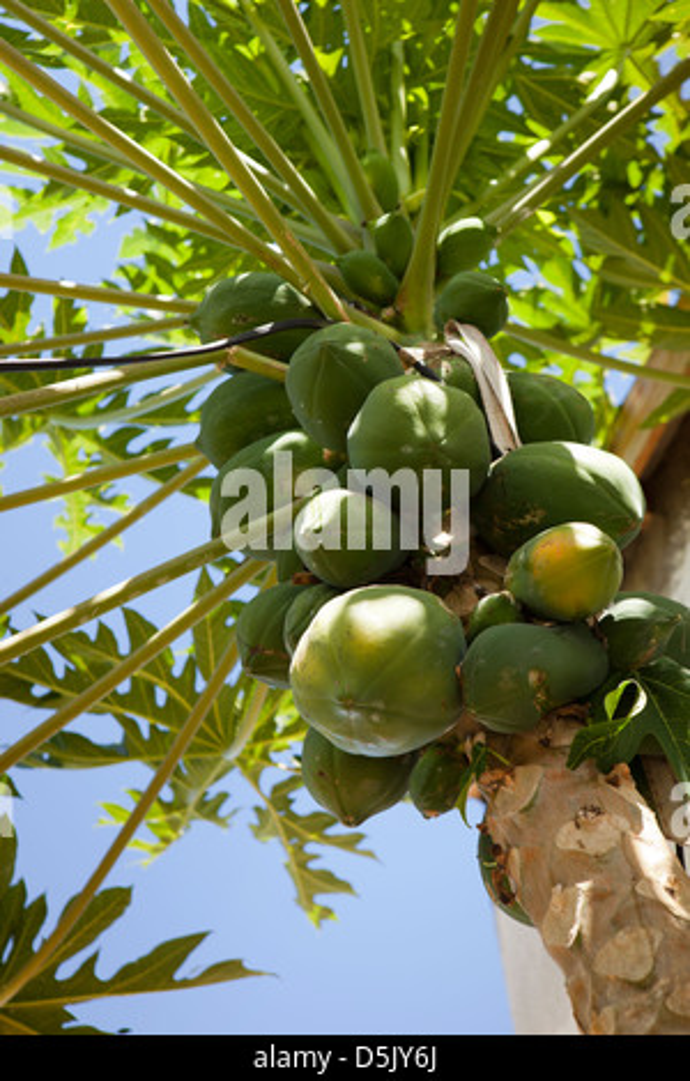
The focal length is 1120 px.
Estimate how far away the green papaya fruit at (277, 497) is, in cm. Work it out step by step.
Endpoints: (300, 431), (230, 549)
True size ≈ 20.6 cm
Size in the image = √((300 - 230)² + (549 - 431)²) = 137 px
Depth = focal length · true size / size in the image = 1120 · 20.6 / 137 = 168.4 cm
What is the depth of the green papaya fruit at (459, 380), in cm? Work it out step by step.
Endpoints: (430, 365), (480, 396)
True size ≈ 8.8 cm
Size in the image = √((480 - 430)² + (396 - 365)²) = 59 px
Depth = focal length · true size / size in the image = 1120 · 8.8 / 59 = 167.1 cm
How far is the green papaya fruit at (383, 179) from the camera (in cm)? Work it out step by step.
Endpoints: (370, 153), (396, 210)
True size ≈ 13.5 cm
Size in the image = √((396 - 370)² + (210 - 153)²) = 63 px
Depth = focal length · true size / size in the image = 1120 · 13.5 / 63 = 240.0 cm
